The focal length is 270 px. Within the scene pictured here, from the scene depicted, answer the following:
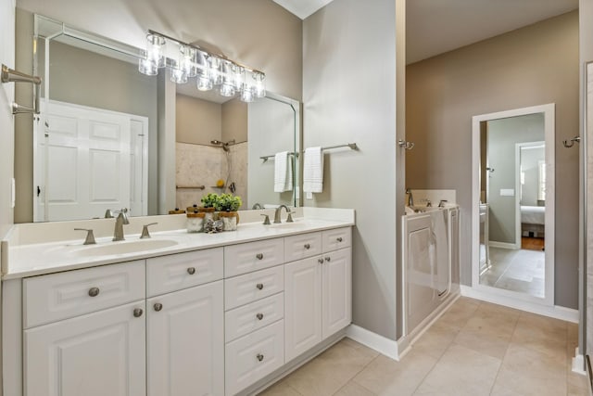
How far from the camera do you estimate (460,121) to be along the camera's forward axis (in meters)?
2.99

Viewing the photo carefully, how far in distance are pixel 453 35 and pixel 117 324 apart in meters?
3.59

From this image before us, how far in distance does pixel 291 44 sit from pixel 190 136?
1.31m

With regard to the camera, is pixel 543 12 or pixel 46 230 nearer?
pixel 46 230

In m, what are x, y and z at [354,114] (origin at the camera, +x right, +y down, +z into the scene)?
(0.44, -0.64, 2.10)

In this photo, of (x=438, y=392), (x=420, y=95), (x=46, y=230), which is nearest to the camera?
(x=46, y=230)

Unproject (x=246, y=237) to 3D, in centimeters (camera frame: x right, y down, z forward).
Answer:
(-26, 20, 139)

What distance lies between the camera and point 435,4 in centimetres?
238

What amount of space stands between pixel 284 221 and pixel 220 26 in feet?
4.99

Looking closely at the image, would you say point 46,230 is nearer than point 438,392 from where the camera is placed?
Yes

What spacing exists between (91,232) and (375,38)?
214cm

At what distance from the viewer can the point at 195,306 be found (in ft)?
3.91

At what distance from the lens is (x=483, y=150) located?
9.34 ft

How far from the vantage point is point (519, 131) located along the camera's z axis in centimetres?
264

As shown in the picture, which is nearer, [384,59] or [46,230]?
[46,230]

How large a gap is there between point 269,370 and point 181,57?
1945 mm

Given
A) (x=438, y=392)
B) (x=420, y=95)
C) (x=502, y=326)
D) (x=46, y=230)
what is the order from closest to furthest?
(x=46, y=230) < (x=438, y=392) < (x=502, y=326) < (x=420, y=95)

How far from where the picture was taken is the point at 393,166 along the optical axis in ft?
6.12

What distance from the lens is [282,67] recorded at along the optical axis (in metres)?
2.36

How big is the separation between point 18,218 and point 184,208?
0.76 m

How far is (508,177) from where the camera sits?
277 cm

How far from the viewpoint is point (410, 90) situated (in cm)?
339

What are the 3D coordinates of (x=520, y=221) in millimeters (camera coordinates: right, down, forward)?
(2240, 232, 2736)
